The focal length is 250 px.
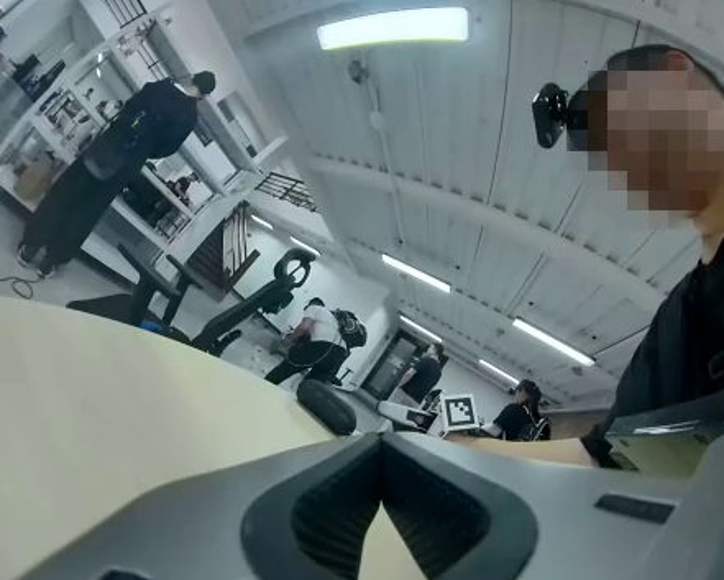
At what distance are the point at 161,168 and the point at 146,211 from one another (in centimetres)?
225.3

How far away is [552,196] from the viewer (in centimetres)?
176.8

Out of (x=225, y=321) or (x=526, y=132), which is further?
(x=526, y=132)

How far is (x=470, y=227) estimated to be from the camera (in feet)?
9.159

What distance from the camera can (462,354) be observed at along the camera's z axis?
17.713ft

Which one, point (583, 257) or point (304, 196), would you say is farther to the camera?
point (304, 196)

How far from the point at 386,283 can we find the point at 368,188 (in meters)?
2.513

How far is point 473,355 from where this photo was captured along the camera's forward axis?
5.182m

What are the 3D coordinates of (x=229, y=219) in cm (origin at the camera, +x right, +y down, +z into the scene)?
(-391.3, -211.5, 677.9)

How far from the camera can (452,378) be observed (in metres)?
5.654

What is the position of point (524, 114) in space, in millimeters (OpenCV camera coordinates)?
(1164, -1309, 1410)

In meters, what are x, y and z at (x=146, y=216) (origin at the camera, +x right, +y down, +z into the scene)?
(-4.715, -1.686, 4.432)

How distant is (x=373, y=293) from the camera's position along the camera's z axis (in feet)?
17.955

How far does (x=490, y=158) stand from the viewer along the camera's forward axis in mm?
1923

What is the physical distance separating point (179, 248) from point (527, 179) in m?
3.738

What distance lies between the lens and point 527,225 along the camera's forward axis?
2.132 meters

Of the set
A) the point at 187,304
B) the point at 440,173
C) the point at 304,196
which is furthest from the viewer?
the point at 304,196

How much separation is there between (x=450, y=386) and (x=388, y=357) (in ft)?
5.954

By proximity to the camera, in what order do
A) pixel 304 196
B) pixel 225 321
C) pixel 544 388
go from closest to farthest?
pixel 225 321 → pixel 544 388 → pixel 304 196

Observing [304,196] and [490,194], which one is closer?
[490,194]

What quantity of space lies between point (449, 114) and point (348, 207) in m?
2.608

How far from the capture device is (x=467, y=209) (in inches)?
95.25

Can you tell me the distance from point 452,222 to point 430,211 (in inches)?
12.06
